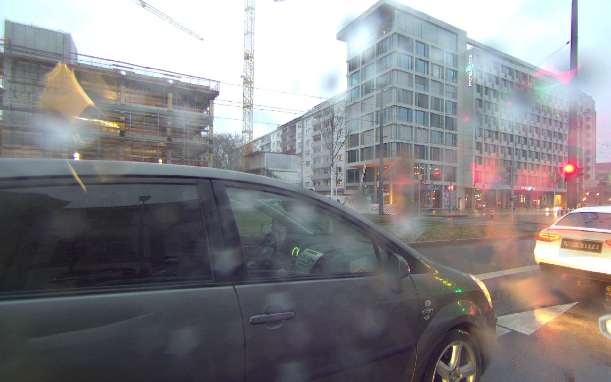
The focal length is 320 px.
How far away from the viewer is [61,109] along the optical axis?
36.4 m

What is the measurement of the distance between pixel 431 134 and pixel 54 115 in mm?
57622

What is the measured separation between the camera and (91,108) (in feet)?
122

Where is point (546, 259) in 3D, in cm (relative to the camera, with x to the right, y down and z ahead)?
(422, 116, 549)

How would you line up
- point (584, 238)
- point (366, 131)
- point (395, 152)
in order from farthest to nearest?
point (366, 131), point (395, 152), point (584, 238)

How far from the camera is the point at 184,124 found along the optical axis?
4118 centimetres

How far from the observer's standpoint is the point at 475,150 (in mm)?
63329

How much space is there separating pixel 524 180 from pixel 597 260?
81.9 m

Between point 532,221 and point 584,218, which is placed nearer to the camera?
point 584,218

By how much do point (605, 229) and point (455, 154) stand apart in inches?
2534

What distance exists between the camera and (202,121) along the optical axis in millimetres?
46835

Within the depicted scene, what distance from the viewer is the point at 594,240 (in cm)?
498

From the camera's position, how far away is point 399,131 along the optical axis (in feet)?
183

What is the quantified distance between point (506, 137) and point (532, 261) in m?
76.1

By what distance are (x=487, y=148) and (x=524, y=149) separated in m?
14.8

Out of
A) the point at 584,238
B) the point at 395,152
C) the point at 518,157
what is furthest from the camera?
the point at 518,157

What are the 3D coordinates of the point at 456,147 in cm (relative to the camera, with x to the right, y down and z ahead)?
(3057, -852, 6376)

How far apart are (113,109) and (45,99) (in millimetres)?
7245

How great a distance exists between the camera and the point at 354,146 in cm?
6448

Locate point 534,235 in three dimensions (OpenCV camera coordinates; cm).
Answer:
(415, 78, 566)

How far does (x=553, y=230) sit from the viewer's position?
5.48 m

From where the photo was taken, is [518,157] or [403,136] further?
[518,157]

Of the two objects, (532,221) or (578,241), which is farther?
(532,221)
